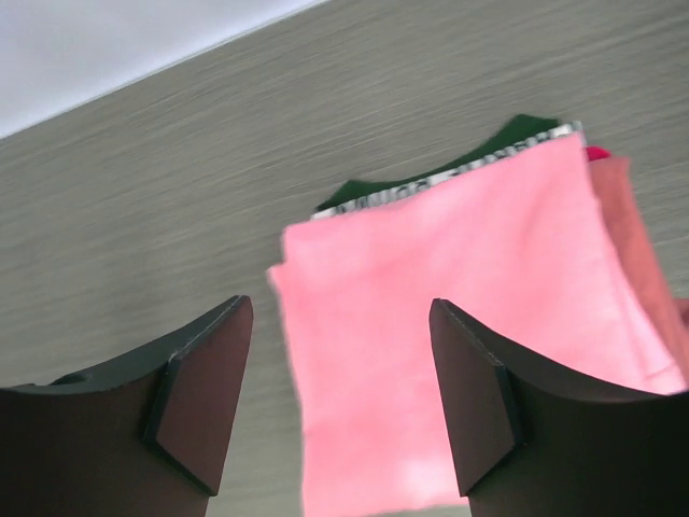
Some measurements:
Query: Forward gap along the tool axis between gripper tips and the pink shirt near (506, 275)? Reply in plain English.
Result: That'd be 3.7 inches.
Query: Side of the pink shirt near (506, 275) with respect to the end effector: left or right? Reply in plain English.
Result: Pretty sure it's right.
